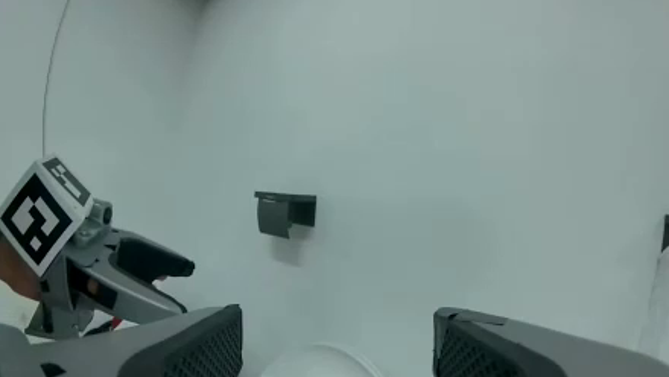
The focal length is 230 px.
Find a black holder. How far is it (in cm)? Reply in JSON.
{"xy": [279, 212], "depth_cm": 64.4}
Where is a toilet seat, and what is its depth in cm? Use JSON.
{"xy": [292, 368], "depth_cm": 39.1}
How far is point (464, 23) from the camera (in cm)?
50.3
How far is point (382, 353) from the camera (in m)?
0.58
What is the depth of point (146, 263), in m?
0.21
